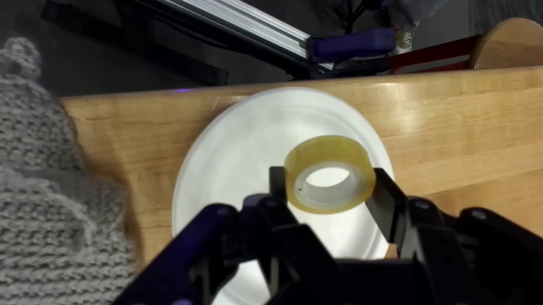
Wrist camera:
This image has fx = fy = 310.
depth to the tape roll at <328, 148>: 5.9 inches.
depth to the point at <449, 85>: 10.5 inches.
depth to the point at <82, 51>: 36.0 inches.
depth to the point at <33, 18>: 34.6 inches.
